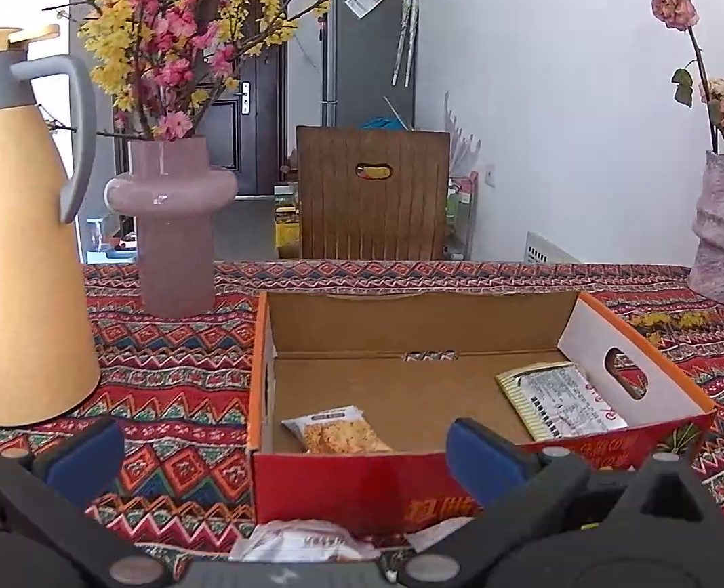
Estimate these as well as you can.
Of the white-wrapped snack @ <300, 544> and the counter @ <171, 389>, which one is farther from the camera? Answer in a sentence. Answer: Given the counter @ <171, 389> and the white-wrapped snack @ <300, 544>, the farther one from the lens is the counter.
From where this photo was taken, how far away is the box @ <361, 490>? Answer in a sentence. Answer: Measured from the camera, the box @ <361, 490> is 26 centimetres away.
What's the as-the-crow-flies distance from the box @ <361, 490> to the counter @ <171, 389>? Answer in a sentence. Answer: As the crow flies, the box @ <361, 490> to the counter @ <171, 389> is 22 centimetres.
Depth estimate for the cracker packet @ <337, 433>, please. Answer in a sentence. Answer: The cracker packet @ <337, 433> lies at roughly 34 centimetres from the camera.
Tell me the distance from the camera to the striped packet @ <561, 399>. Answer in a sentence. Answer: The depth of the striped packet @ <561, 399> is 39 centimetres.
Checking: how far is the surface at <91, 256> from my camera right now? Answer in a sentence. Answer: Looking through the camera, the surface at <91, 256> is about 261 centimetres away.
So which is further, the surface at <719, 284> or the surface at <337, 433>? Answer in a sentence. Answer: In terms of distance to the camera, between the surface at <719, 284> and the surface at <337, 433> the larger belongs to the surface at <719, 284>.
